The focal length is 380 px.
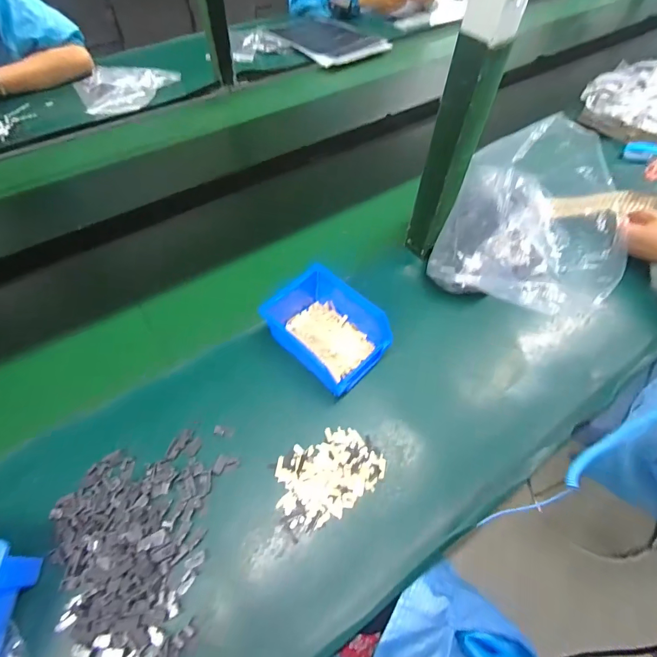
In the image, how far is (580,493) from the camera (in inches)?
42.84

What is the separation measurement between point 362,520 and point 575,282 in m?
0.385

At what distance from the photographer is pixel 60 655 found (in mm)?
349

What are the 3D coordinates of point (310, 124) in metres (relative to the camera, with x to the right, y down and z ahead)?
(-0.047, -0.533, 1.001)

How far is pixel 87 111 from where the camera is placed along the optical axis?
2.732 feet

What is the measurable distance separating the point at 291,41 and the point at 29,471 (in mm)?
1150

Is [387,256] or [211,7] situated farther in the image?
[211,7]

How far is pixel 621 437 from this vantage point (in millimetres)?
675

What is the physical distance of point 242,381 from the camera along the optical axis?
483mm

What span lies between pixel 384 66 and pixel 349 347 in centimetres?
89.9

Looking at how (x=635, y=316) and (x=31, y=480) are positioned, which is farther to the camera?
(x=635, y=316)

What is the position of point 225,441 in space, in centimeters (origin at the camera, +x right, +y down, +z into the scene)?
(-12.1, 13.3, 44.8)

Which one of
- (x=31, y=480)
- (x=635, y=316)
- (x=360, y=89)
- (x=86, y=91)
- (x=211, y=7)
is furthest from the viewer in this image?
(x=360, y=89)

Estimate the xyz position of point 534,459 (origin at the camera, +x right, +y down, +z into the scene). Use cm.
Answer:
(24.3, 15.4, 45.1)

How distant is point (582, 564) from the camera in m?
1.063

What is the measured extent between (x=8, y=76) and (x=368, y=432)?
43.24 inches

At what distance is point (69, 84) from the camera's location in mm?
928

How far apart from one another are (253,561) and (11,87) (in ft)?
3.676

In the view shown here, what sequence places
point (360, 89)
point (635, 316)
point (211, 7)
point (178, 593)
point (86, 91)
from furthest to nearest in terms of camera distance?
point (360, 89)
point (86, 91)
point (211, 7)
point (635, 316)
point (178, 593)

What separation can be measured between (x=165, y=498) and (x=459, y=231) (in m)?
0.500

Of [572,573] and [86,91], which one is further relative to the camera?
[572,573]

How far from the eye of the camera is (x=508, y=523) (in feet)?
3.994

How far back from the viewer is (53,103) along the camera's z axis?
2.888 ft
